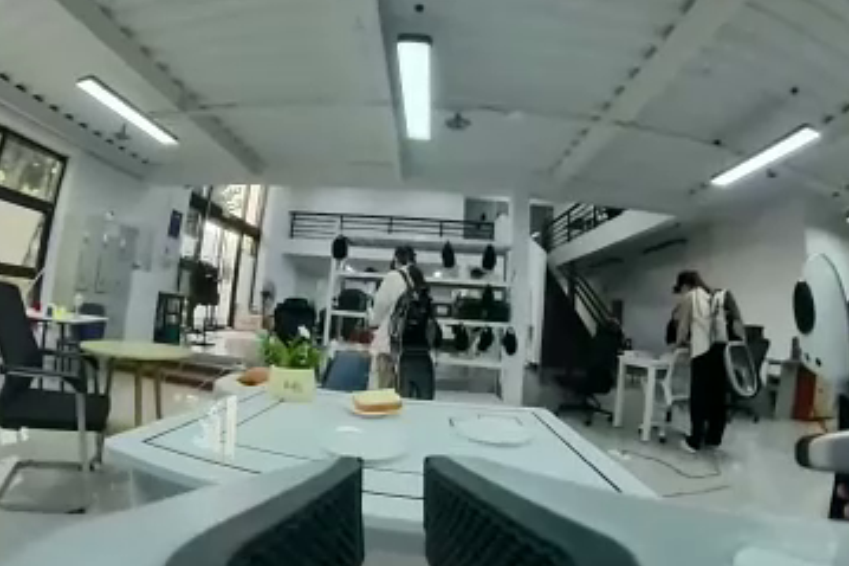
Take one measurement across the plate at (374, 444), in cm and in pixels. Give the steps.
True size ≈ 14.2 cm
Opposite edges: (322, 439), (405, 447)
Size in pixels = √((405 - 322)² + (447 - 439)²) = 83 px
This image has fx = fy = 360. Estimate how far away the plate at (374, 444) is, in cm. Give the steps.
Distance from the camera = focal length · true size / size in pixels = 360 · 14.2 / 83 = 61.6 cm
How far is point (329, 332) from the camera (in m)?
3.772
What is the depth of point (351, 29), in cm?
210.0
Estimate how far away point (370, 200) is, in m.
5.003
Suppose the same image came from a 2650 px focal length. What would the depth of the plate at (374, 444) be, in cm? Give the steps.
Distance from the camera = focal length · true size / size in pixels = 2650 · 14.2 / 83 = 453.4 cm
